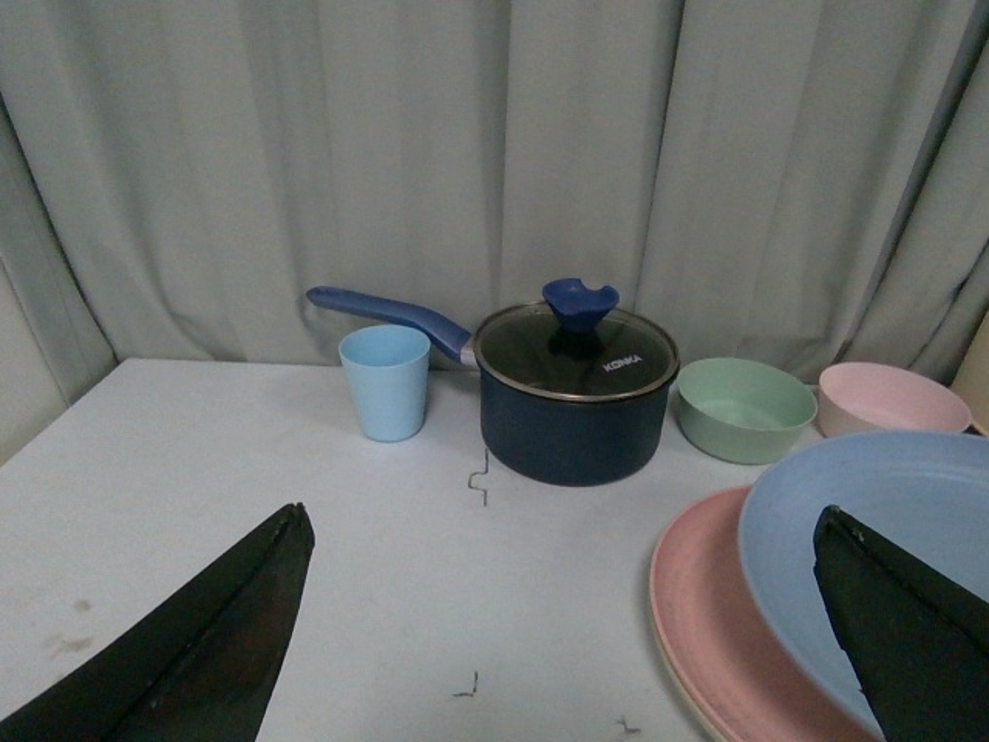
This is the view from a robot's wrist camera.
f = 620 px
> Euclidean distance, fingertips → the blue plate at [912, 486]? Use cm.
42.9 cm
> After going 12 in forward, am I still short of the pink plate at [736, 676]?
No
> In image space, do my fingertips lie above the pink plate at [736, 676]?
Yes
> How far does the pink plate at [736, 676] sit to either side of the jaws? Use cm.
Right 12.9 cm
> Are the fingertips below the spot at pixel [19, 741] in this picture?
No
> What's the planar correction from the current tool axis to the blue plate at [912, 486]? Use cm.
Right 28.0 cm; down 20.5 cm
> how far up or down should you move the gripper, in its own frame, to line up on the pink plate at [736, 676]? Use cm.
Down 25.0 cm
